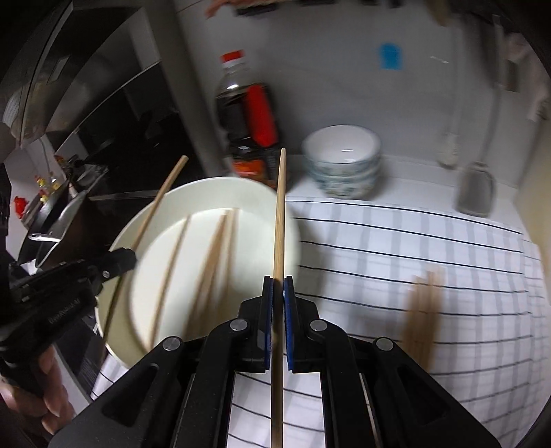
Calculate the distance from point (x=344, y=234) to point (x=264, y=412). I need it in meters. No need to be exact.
0.25 meters
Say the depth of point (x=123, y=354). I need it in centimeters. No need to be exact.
17 centimeters
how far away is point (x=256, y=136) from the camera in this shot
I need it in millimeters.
299 millimeters
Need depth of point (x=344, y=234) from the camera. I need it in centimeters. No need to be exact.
29 centimeters
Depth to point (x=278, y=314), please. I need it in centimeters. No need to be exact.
11 centimeters
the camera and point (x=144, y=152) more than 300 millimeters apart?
Yes
